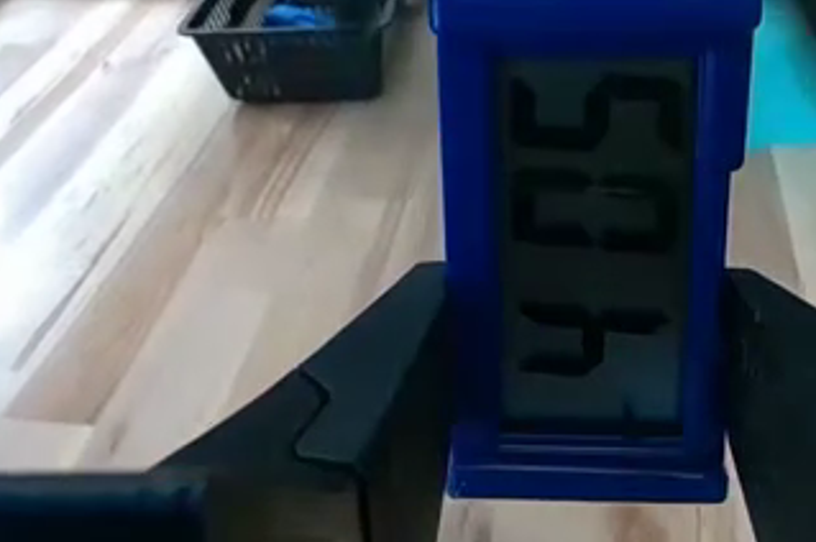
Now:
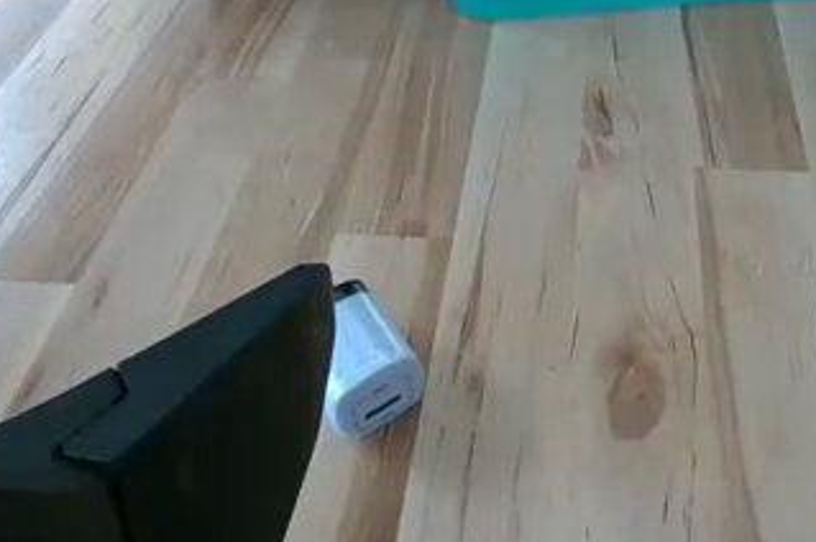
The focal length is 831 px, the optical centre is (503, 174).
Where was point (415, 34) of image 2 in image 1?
[430, 176]
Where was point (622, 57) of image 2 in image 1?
hidden
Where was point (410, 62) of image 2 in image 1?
[424, 205]
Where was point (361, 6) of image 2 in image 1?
[379, 148]
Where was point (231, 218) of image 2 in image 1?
[248, 360]
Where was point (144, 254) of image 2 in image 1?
[163, 395]
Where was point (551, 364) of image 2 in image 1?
[556, 518]
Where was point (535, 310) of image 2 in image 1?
hidden
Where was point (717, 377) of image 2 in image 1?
[721, 534]
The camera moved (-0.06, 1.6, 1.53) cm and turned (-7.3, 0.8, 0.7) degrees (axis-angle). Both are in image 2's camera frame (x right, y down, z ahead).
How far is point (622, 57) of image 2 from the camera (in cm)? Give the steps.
Match in image 1: hidden, so can't triangulate
Depth by eye ≈ 37.6 cm
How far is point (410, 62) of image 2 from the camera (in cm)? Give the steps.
Match in image 1: (424, 205)
Lens distortion: small
Without the rotation = (424, 205) rotated by (7.3, -0.8, -0.7) degrees = (412, 100)
Shift in y = 100 − 62 = 38 px
Pixels from centre = 100 − 174 = -74 px
Depth = (focal length × move down − pixels from centre × move ahead) ÷ shift = (831 × 1.6 − (-74) × 1.53) ÷ 38 = (1329.6 − (-113.22)) ÷ 38 = 1442.82 ÷ 38 = 38.0 cm
